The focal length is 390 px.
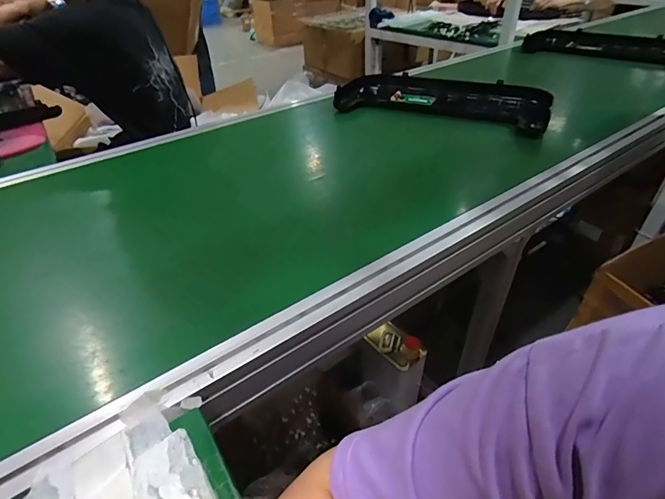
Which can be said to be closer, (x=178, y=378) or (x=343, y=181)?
(x=178, y=378)

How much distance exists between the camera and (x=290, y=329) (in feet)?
1.468

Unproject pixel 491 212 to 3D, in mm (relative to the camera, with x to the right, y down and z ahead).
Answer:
(244, -57, 592)

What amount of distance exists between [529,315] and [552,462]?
1.727 m

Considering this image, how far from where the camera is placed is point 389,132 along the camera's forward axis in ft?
3.119

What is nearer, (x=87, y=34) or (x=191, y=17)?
(x=87, y=34)

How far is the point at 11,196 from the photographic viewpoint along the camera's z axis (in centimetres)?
66.5

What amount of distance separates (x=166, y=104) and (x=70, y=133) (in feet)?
2.970

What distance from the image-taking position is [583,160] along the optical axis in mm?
692

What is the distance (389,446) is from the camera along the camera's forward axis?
0.786ft

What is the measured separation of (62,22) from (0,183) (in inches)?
16.57

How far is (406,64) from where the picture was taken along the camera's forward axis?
6.570ft

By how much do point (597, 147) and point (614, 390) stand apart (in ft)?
2.356

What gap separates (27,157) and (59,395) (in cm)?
52.4

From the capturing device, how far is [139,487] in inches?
12.06

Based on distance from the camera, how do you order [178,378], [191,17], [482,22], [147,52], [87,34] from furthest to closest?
1. [191,17]
2. [482,22]
3. [147,52]
4. [87,34]
5. [178,378]

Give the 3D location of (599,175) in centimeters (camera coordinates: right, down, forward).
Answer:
(49.6, -13.7, 71.8)

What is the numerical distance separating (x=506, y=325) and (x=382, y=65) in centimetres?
147.7

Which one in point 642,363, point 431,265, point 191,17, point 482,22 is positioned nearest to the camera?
point 642,363

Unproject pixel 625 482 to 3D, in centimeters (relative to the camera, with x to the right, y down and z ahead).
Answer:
(11.7, 9.3, 15.4)

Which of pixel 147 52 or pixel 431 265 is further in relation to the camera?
pixel 147 52

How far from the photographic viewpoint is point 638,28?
5.567 ft

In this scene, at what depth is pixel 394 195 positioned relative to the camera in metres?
1.038
